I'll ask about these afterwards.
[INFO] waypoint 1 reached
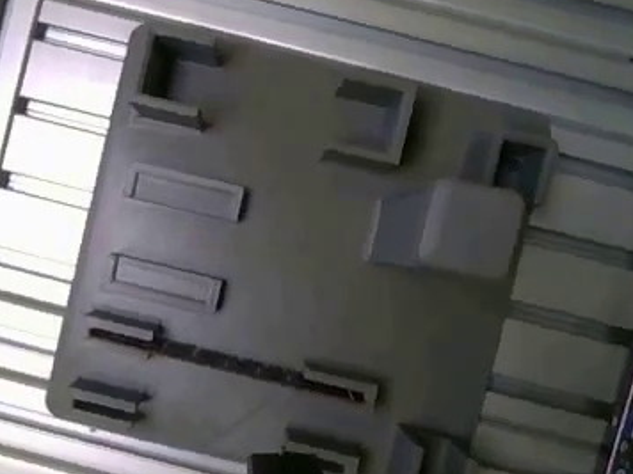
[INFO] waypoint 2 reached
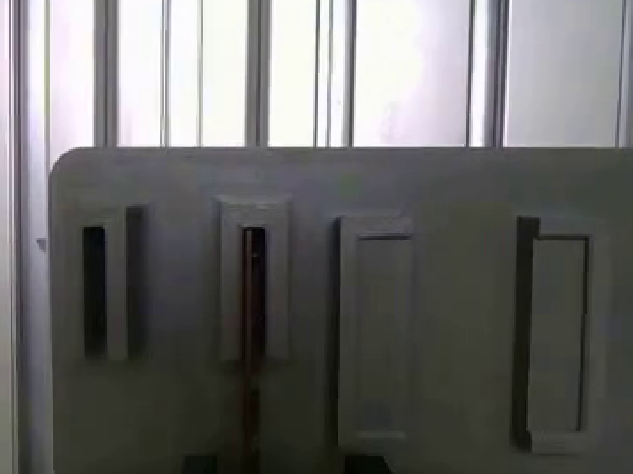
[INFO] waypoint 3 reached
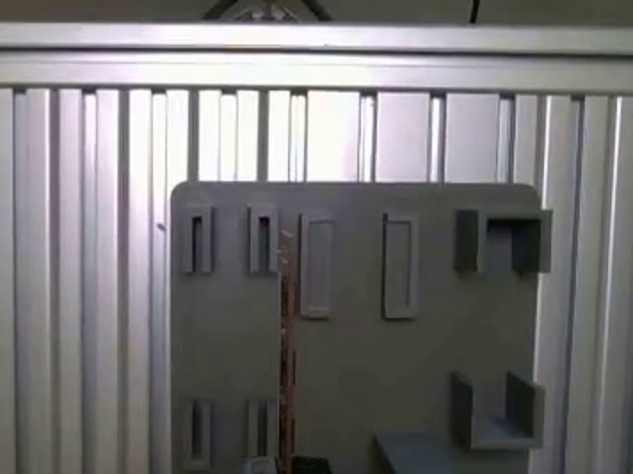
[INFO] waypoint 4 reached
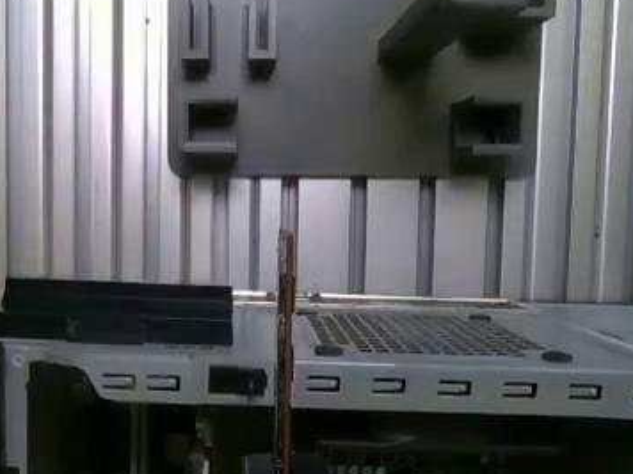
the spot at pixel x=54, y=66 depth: 383mm
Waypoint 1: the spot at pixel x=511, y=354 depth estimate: 374mm
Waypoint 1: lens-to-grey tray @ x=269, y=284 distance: 353mm
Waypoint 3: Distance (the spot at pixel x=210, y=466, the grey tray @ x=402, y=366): 123mm
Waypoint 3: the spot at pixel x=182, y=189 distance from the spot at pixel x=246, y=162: 40mm
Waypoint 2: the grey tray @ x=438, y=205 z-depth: 180mm
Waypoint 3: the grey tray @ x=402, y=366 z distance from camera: 404mm
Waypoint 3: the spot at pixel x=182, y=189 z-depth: 385mm
